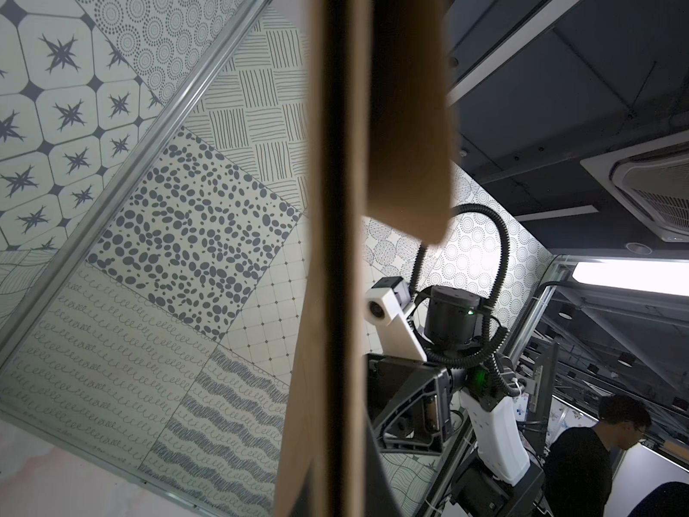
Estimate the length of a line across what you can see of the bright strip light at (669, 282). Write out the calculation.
Physical span ≈ 6.5 cm
Edges: (668, 294), (672, 261)
Apparent span = √((672 - 668)² + (294 - 261)²) = 33 px
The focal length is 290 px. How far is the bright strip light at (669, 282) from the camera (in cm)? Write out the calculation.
Depth = focal length × physical span / apparent span = 290 × 6.5 / 33 = 57.1 cm
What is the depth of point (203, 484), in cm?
66.1
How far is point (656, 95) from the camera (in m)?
2.12
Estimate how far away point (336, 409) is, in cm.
7.7
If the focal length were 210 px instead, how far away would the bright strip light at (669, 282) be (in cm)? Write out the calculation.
Depth = focal length × physical span / apparent span = 210 × 6.5 / 33 = 41.4 cm
